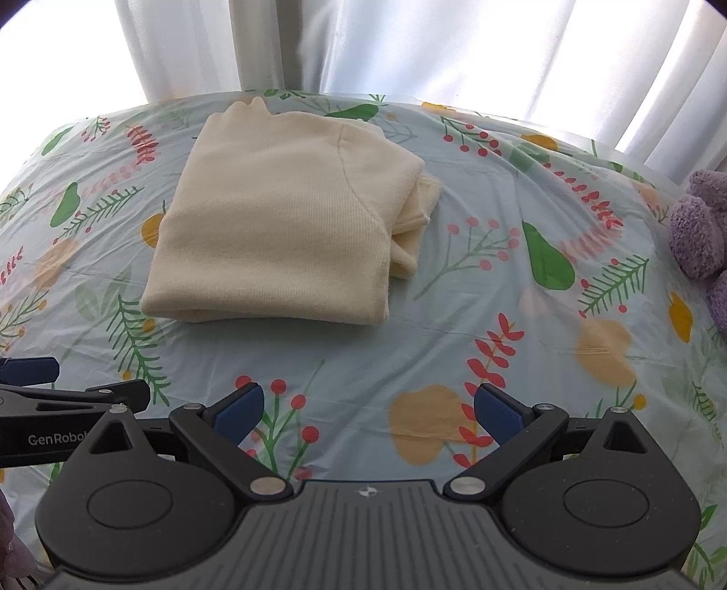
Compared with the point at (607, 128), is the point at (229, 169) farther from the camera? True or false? False
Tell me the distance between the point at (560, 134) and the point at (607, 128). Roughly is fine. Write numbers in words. Ten centimetres
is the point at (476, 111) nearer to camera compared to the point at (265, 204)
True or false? False
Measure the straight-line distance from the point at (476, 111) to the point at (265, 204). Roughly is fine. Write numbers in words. Forty-two centimetres
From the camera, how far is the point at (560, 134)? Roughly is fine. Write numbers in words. Forty-three centimetres
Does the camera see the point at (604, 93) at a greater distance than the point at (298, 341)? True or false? True
